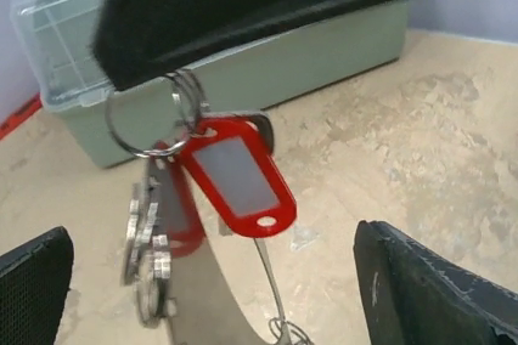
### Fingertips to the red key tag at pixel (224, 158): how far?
Around 25 mm

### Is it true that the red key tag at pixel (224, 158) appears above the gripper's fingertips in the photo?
Yes

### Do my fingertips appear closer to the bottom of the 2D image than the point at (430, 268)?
No

